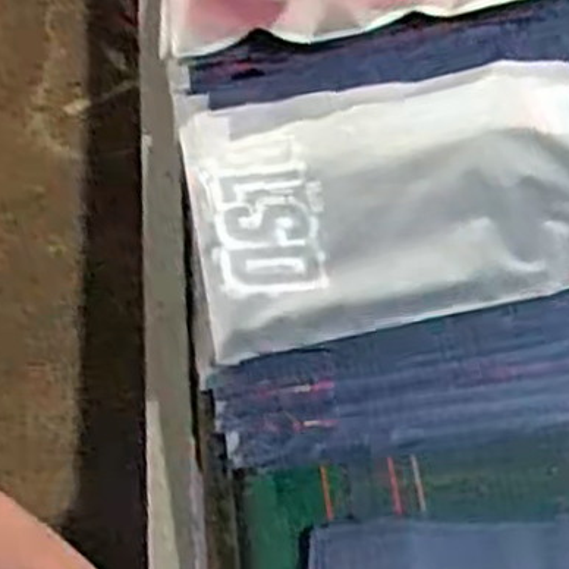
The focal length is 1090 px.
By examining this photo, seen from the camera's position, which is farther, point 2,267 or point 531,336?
point 2,267

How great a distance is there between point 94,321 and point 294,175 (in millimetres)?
1360

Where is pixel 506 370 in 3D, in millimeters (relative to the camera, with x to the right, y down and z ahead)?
(142, 55, 696)

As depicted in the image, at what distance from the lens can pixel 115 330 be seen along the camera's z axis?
79.92 inches

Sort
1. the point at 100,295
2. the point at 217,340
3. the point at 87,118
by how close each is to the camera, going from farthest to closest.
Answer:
the point at 87,118, the point at 100,295, the point at 217,340

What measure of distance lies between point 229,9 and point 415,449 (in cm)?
34.6

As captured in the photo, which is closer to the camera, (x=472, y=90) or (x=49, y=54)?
(x=472, y=90)

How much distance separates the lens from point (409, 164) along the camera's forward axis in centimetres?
71.9

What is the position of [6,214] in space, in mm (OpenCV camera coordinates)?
(-540, -134, 2146)

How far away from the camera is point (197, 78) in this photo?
0.80 meters

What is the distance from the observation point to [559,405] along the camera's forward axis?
0.71 meters

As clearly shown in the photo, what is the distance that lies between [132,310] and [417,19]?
1.30 metres

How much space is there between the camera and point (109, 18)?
2730 millimetres

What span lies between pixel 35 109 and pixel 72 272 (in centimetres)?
46.0

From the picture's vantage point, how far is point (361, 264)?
0.69m

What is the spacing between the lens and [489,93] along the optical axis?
0.76 metres

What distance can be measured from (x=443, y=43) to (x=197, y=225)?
0.23 metres

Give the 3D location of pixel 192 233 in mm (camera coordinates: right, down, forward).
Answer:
(-60, -33, 721)

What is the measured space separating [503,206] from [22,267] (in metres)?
1.52

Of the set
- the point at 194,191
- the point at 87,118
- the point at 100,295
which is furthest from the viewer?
the point at 87,118

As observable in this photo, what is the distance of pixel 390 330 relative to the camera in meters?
0.67

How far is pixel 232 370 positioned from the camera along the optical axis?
0.66 m

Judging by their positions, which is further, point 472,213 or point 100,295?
point 100,295
